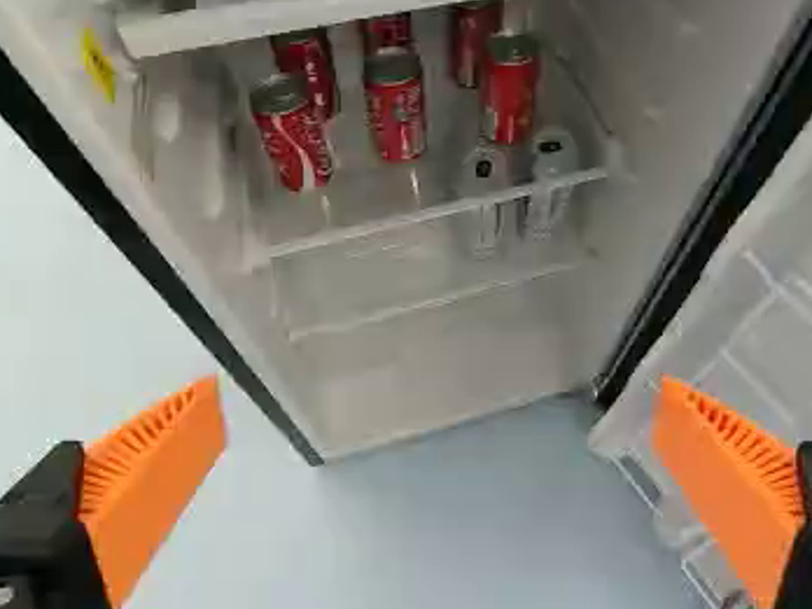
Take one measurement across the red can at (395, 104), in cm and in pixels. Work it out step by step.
True size: about 10.3 cm
Opposite edges: (391, 49), (399, 158)
Size in pixels = sqrt((399 - 391)^2 + (158 - 49)^2) = 109 px
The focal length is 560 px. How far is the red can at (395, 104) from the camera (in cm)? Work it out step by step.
Depth = focal length * true size / size in pixels = 560 * 10.3 / 109 = 52.9 cm
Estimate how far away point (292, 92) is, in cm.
49.2
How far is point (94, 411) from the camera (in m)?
0.84
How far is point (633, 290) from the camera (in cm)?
63.8
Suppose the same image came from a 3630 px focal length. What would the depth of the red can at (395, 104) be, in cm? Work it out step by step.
Depth = focal length * true size / size in pixels = 3630 * 10.3 / 109 = 343.0 cm
